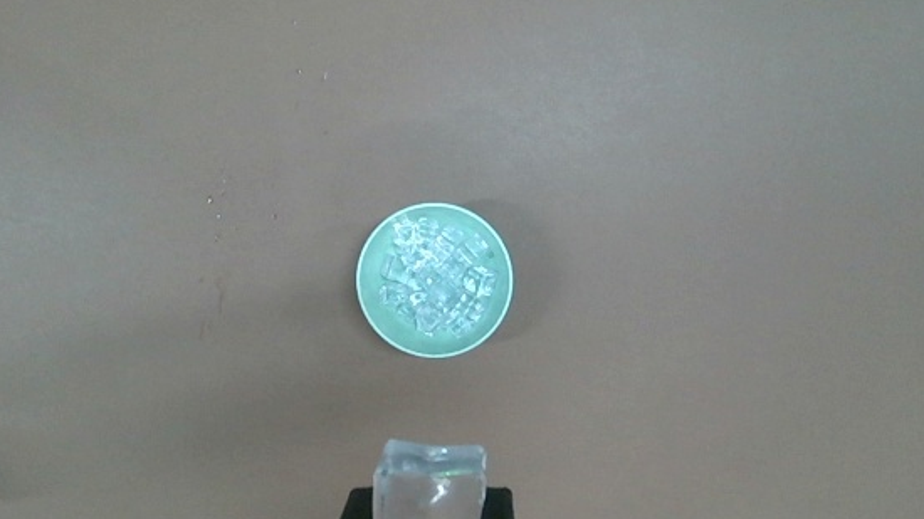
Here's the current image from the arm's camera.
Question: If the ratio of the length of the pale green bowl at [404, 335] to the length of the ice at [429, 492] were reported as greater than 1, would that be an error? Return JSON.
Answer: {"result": "no"}

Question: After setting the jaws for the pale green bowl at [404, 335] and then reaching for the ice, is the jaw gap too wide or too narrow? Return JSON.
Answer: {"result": "too wide"}

